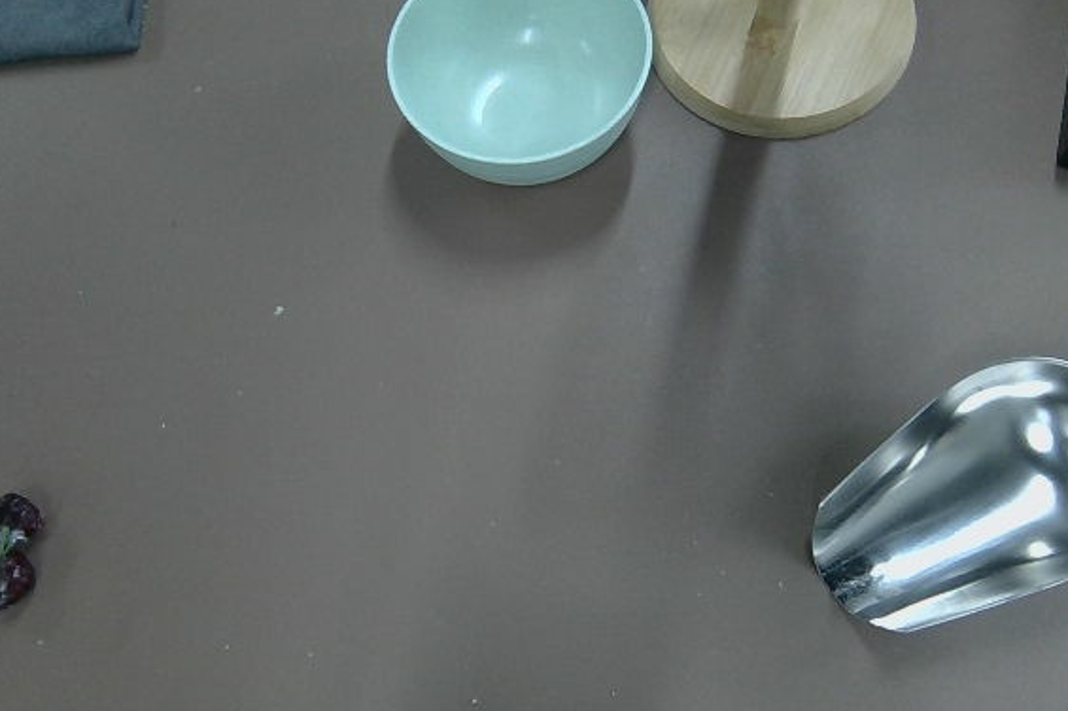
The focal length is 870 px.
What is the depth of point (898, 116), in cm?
48.2
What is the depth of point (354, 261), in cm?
47.7
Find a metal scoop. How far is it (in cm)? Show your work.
Position in the image: (1019, 479)
Edges: (968, 377), (1043, 589)
Span in pixels = √((1043 − 968)² + (589 − 377)²) = 225 px
Actual span ≈ 9.8 cm
Distance from the camera = focal length × actual span ÷ span in pixels = 870 × 9.8 ÷ 225 = 37.9 cm
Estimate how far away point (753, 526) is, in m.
0.421
